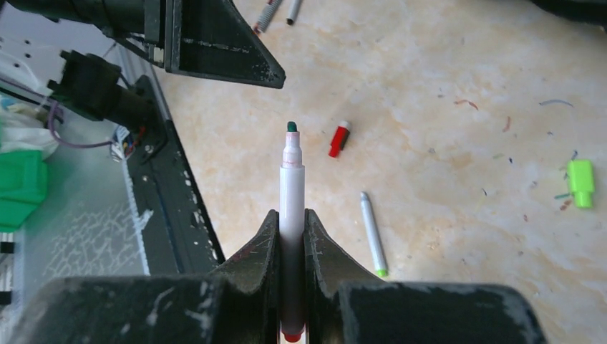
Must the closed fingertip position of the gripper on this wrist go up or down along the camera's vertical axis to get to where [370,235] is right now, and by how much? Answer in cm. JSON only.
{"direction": "down", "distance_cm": 3.8}

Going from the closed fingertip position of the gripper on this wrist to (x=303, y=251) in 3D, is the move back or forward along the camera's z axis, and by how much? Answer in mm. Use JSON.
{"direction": "back", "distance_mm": 33}

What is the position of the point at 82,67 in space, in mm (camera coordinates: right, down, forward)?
(-323, -156, 447)

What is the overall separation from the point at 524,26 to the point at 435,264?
0.234 m

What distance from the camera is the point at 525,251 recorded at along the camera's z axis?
0.238 meters

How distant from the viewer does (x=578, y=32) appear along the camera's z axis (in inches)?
10.26

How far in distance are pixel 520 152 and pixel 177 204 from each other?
42.5 centimetres

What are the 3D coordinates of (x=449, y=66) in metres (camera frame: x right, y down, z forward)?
(0.147, -0.108, 0.309)

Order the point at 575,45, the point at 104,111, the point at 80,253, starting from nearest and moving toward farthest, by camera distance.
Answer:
the point at 575,45 → the point at 104,111 → the point at 80,253

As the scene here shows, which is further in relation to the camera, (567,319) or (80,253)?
(80,253)

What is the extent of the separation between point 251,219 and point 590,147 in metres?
0.329

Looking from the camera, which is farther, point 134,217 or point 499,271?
point 134,217

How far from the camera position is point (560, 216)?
9.16 inches

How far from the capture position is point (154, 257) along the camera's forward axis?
44.2cm

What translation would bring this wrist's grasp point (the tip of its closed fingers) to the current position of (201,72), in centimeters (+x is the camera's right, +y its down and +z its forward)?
(-7.2, -9.6, 7.9)

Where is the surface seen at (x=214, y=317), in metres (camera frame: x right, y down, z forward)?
(-0.009, 0.015, 0.032)

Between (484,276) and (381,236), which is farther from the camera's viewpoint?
(381,236)

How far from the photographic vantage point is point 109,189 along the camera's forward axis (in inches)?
21.94

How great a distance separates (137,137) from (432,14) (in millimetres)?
495

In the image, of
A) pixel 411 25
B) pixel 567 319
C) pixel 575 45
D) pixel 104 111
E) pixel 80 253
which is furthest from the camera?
pixel 80 253

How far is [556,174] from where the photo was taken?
0.790 feet

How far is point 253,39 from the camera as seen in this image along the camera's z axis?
0.752ft

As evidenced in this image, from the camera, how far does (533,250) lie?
0.235 meters

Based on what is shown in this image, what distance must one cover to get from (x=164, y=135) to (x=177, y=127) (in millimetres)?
24

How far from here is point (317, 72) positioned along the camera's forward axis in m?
0.395

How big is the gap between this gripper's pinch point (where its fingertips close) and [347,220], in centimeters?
17.9

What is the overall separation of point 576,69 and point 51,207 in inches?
34.68
